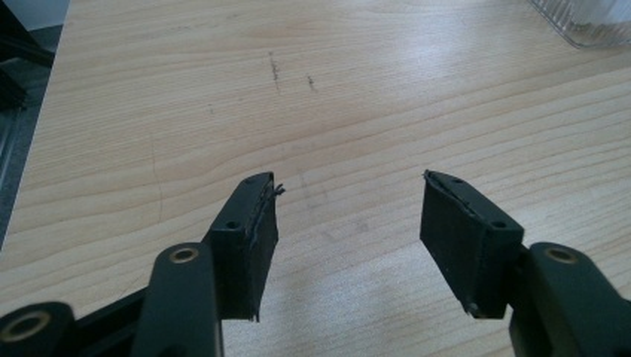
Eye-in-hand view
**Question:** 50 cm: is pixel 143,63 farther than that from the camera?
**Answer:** no

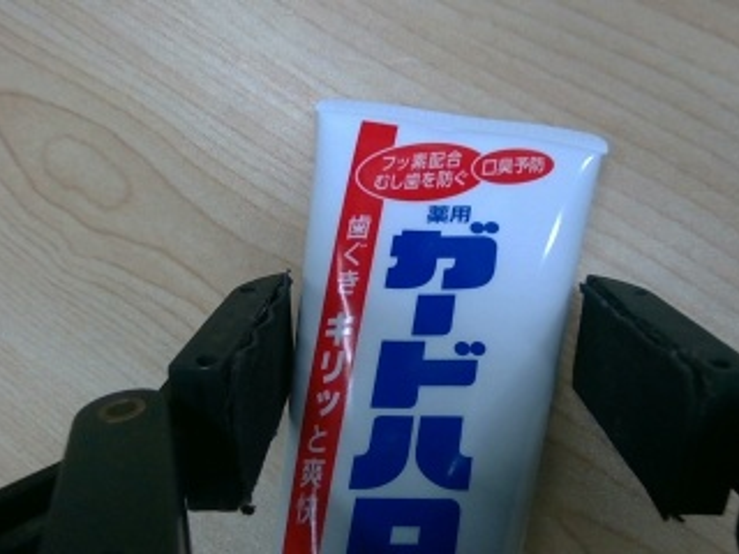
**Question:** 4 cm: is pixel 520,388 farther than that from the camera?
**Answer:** yes

